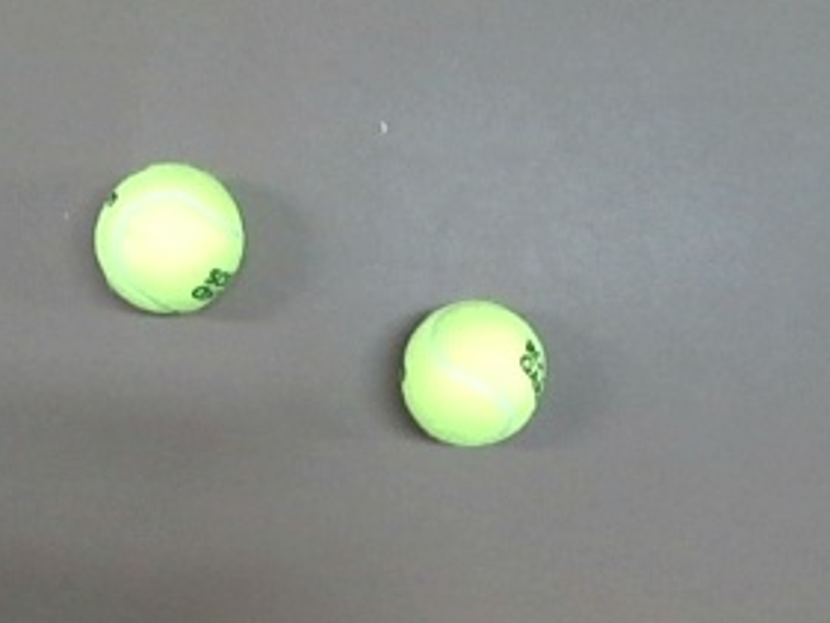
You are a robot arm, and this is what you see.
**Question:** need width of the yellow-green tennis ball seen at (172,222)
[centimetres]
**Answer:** I'd estimate 6.5 cm.

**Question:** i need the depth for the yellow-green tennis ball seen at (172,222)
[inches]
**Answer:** It's 19.7 in away.

